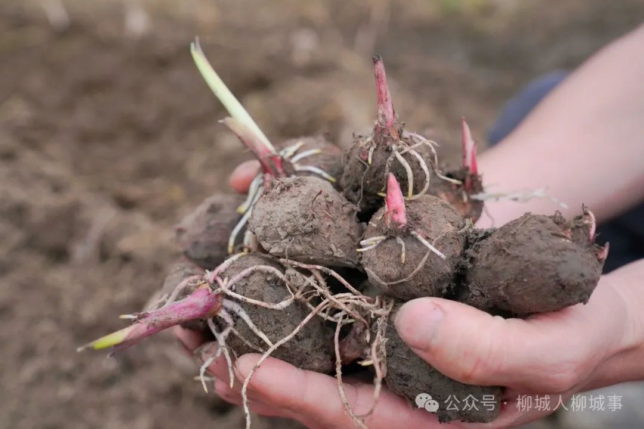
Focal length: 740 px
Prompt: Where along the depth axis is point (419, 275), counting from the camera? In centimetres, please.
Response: Around 24.9cm.

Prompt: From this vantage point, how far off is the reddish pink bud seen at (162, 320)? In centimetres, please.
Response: Around 25.5cm.

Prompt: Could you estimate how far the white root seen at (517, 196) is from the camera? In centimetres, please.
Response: Around 30.2cm.

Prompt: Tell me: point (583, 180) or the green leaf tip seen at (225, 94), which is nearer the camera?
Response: The green leaf tip seen at (225, 94).

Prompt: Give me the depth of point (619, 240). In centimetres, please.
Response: Around 39.0cm.

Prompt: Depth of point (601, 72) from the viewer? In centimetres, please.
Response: Around 37.2cm.

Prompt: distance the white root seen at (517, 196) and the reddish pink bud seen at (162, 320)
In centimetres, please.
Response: Around 15.0cm.

